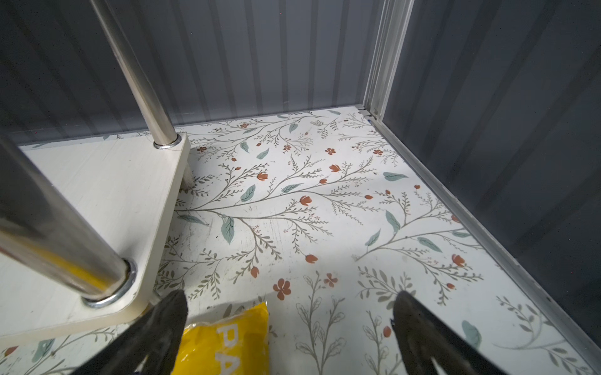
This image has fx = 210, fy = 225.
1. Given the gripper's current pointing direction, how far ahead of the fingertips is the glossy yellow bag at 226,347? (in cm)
1.6 cm
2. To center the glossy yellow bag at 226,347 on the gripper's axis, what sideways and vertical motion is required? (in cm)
Left 4.3 cm, then down 6.4 cm
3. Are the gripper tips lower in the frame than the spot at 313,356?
No
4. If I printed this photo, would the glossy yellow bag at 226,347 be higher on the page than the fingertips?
No
